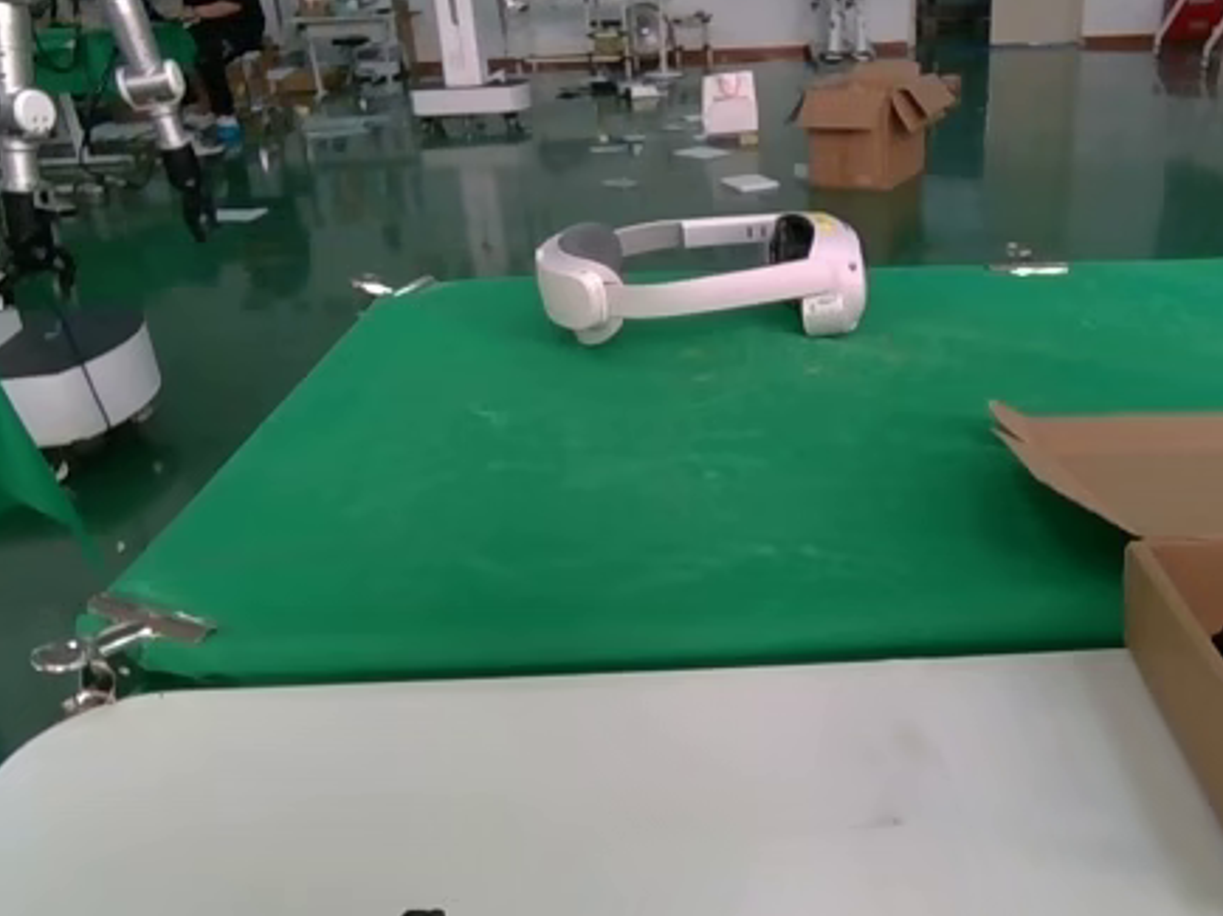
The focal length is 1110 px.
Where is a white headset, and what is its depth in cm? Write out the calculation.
Pixel: (818, 257)
Edges: (540, 283), (863, 272)
Size in the image = √((863 − 540)² + (283 − 272)²) = 323 px
True size ≈ 25.5 cm
Depth = focal length × true size ÷ size in the image = 1110 × 25.5 ÷ 323 = 87.6 cm
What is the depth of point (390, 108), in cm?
590.4
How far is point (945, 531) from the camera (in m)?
0.616
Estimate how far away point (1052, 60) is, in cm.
649.5
